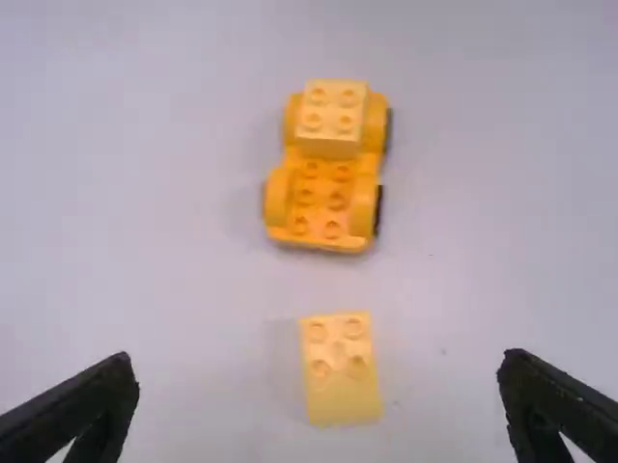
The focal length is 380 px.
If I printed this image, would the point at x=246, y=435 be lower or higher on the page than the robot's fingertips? In the image, the point at x=246, y=435 appears lower than the robot's fingertips.
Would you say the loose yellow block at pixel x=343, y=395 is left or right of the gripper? For the loose yellow block at pixel x=343, y=395, it's right.
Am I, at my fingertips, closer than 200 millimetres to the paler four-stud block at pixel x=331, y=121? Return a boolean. true
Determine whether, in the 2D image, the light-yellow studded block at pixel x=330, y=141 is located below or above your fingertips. The light-yellow studded block at pixel x=330, y=141 appears above the fingertips in the 2D image.
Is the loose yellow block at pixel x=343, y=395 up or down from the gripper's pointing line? For pointing at the loose yellow block at pixel x=343, y=395, the required vertical shift in gripper coordinates is down.
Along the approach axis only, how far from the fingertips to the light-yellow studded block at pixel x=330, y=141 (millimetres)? Around 116 millimetres to go.
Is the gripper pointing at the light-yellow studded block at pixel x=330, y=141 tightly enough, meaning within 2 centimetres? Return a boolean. false
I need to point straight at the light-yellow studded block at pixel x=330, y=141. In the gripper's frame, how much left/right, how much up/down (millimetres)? The in-plane displacement from the gripper axis to the light-yellow studded block at pixel x=330, y=141 amounts to 6 millimetres to the right and 33 millimetres up.
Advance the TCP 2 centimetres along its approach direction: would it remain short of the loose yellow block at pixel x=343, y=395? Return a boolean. true
